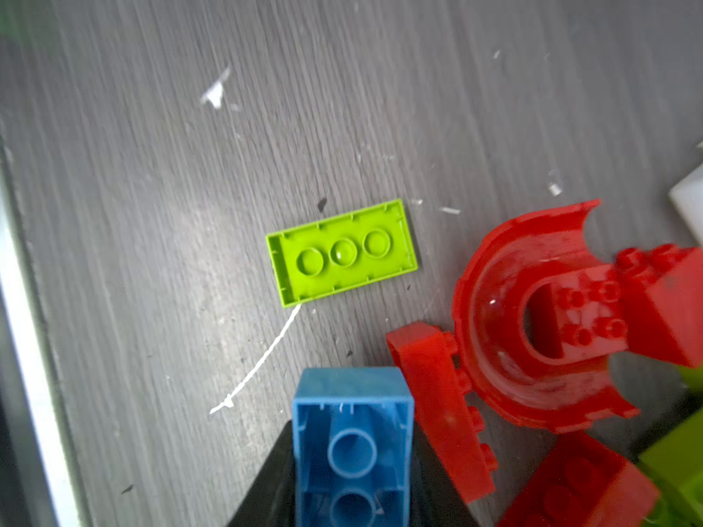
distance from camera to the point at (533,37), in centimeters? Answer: 15.6 cm
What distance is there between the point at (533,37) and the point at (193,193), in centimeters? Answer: 19.0 cm
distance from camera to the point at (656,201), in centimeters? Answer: 15.8 cm
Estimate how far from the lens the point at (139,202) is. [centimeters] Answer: 14.2 cm
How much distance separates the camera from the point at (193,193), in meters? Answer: 0.144 m
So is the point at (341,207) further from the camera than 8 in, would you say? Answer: no
